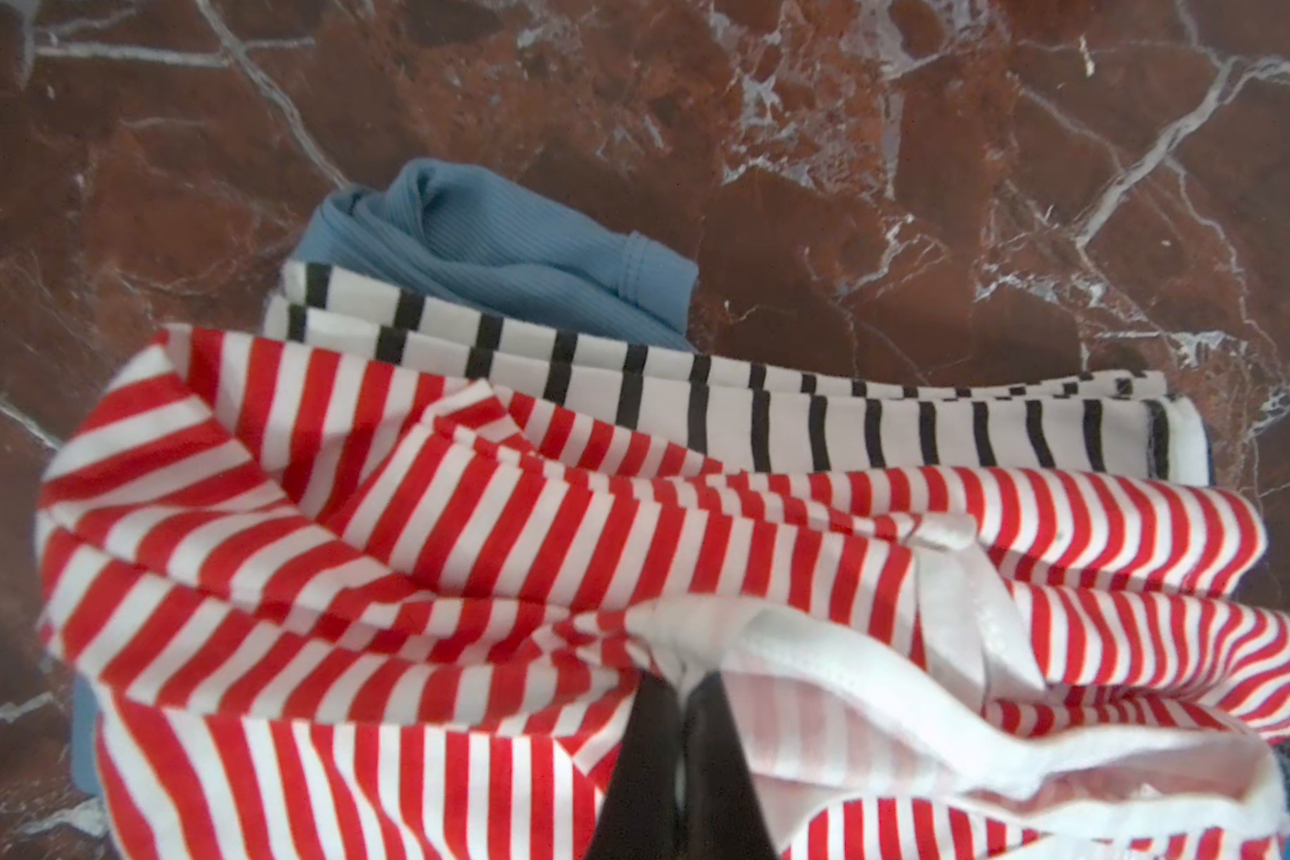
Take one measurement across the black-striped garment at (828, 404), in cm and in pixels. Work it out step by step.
Actual span ~ 27.0 cm
Edge pixels: (261, 330), (1208, 455)
Span in pixels = sqrt((1208 - 261)**2 + (455 - 330)**2) = 955 px
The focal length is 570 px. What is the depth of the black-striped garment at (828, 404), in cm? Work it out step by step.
Depth = focal length * actual span / span in pixels = 570 * 27.0 / 955 = 16.1 cm
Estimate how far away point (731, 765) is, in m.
0.071
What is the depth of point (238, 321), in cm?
16.4
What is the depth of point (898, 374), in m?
0.185
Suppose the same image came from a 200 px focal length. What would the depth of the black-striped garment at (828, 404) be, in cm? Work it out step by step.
Depth = focal length * actual span / span in pixels = 200 * 27.0 / 955 = 5.7 cm
